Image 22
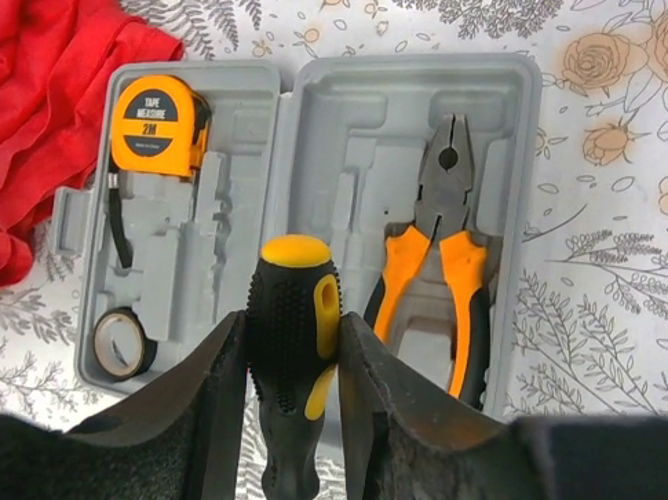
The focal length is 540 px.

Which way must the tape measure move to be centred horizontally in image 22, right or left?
right

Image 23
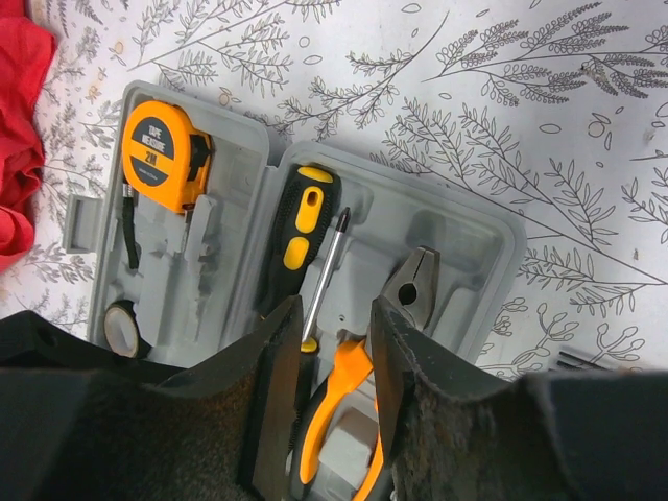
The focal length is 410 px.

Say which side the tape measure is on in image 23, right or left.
left

